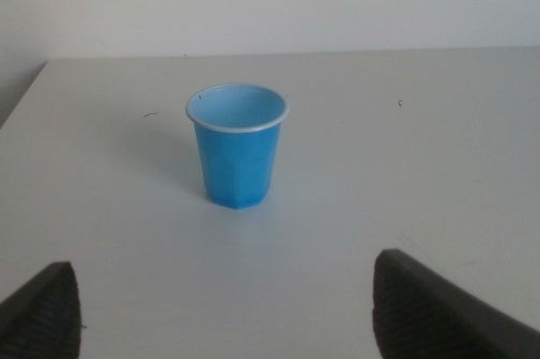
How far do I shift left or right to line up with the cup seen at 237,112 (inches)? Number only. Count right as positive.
+0.6
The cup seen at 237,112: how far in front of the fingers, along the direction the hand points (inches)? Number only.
11.0
